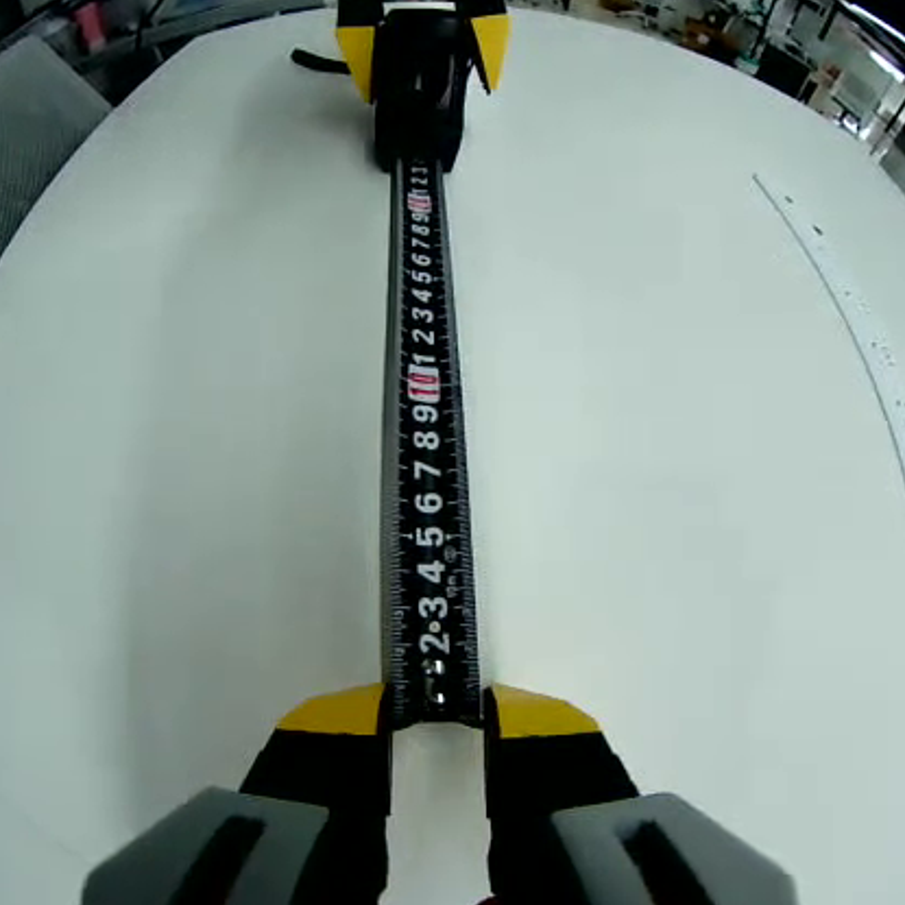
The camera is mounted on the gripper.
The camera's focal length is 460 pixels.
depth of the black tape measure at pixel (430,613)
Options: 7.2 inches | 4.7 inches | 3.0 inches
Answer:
4.7 inches
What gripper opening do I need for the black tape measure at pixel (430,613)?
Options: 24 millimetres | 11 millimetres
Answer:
24 millimetres
